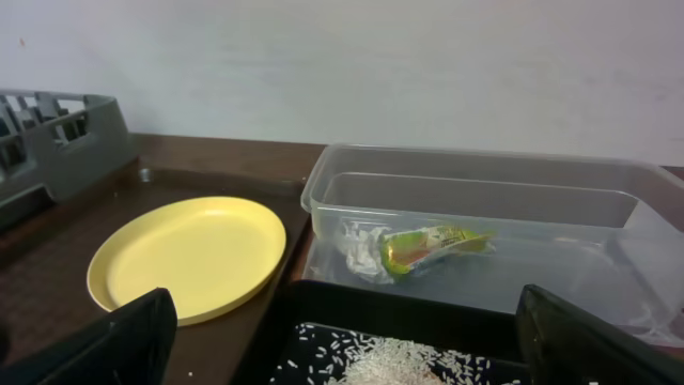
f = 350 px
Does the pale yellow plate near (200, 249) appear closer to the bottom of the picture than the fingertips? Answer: No.
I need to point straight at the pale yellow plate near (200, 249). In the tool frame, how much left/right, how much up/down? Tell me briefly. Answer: Move 148 millimetres to the left and 138 millimetres down.
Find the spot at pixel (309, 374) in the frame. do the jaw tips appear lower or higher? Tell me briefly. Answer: The jaw tips are higher in the frame.
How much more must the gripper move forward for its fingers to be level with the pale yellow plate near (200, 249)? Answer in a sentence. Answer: Moving straight along its axis, the tool tip reaches the level of the pale yellow plate near (200, 249) after 235 millimetres.
